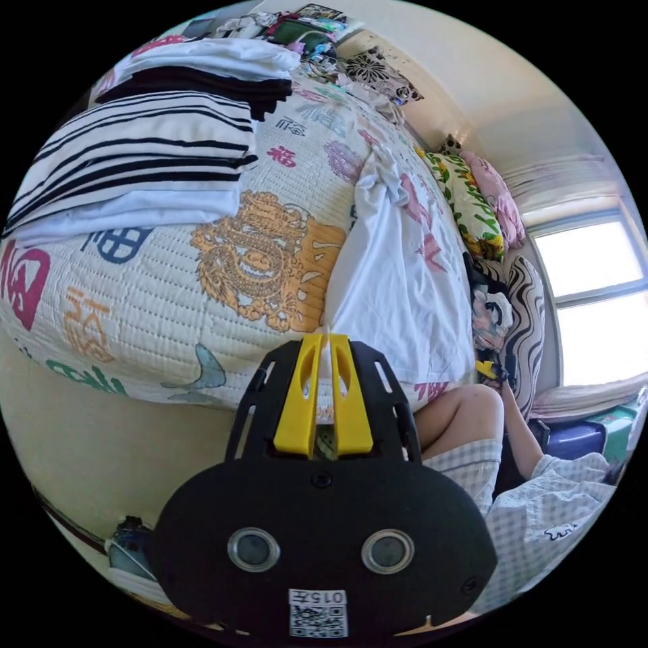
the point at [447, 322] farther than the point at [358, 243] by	17.8 cm.
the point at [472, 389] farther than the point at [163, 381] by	27.9 cm.
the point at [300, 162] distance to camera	24.1 cm.
